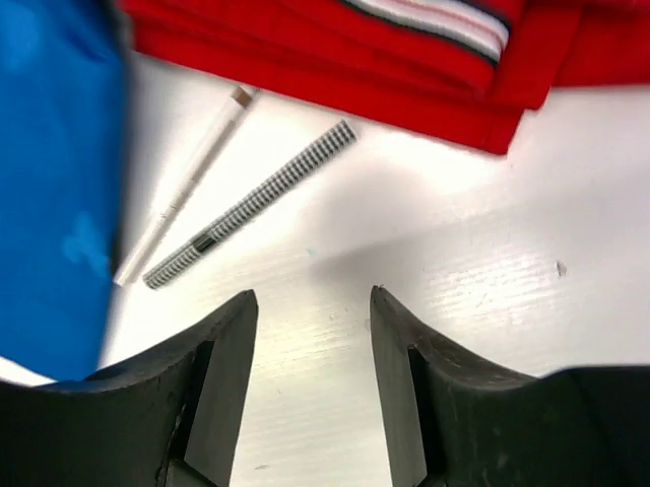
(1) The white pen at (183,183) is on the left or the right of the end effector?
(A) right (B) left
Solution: B
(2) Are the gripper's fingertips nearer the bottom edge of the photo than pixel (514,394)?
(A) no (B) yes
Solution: A
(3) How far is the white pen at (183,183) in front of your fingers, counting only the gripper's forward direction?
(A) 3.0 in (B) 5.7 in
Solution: A
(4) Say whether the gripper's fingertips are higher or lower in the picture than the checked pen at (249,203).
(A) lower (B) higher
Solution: A
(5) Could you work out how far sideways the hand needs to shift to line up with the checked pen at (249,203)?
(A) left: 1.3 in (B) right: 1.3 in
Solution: A
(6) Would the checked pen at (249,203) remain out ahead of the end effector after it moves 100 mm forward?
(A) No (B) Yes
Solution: A
